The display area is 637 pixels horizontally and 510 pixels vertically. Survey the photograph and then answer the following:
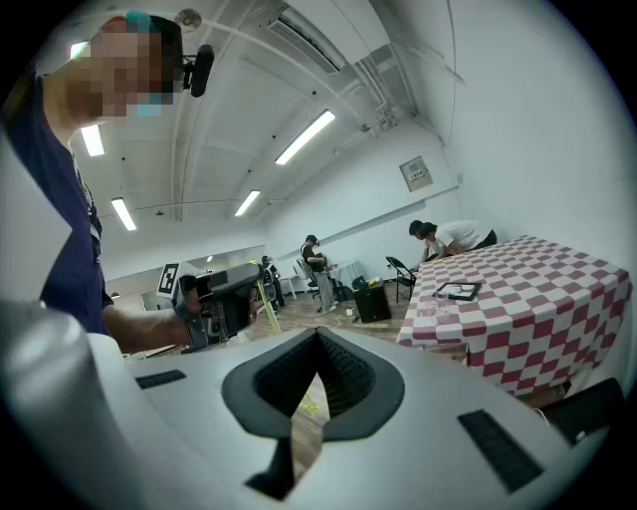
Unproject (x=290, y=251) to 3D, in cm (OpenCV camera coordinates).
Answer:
(-96.4, -7.1, 505.7)

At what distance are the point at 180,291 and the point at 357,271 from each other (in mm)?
3131

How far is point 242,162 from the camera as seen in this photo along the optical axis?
2722 millimetres

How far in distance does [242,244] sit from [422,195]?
5.28m

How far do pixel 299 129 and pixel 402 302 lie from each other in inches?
136.05

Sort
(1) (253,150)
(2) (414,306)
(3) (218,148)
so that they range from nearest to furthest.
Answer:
(2) (414,306), (3) (218,148), (1) (253,150)

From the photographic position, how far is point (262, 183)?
11.845 ft

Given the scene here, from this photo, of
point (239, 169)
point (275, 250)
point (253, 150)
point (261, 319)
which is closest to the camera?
point (253, 150)

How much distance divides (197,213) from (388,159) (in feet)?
17.34

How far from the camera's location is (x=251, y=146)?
94.08 inches

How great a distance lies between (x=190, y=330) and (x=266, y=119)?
296.4cm

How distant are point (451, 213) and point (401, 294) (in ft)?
5.55

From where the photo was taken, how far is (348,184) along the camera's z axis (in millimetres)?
3197

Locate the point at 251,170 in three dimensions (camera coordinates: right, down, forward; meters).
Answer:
(-1.543, -1.903, 3.041)

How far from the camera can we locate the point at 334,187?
3.43 meters

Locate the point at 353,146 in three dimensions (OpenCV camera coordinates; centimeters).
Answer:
(77.9, -235.4, 287.3)

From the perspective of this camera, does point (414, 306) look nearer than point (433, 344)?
No

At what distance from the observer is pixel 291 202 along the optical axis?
4.44 m

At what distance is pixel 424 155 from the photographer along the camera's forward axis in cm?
208.5

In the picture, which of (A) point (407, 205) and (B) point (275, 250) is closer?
(A) point (407, 205)

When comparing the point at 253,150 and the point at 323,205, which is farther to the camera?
the point at 323,205

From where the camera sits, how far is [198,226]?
3910 mm

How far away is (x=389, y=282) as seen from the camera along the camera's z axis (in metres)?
3.21
